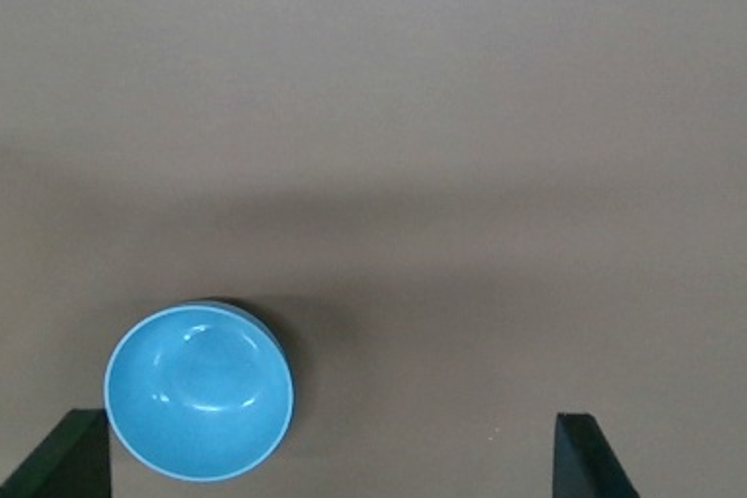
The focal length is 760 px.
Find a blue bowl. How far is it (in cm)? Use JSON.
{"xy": [197, 378], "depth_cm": 59.0}
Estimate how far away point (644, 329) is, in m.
0.592
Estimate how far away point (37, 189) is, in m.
0.570
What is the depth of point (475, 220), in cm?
57.6
